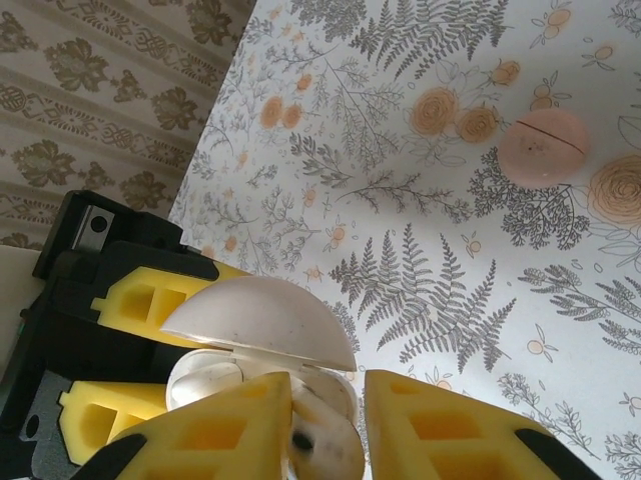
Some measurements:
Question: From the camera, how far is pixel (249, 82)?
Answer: Around 508 millimeters

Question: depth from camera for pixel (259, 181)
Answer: Around 453 millimeters

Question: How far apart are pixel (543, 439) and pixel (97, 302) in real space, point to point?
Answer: Around 117 millimeters

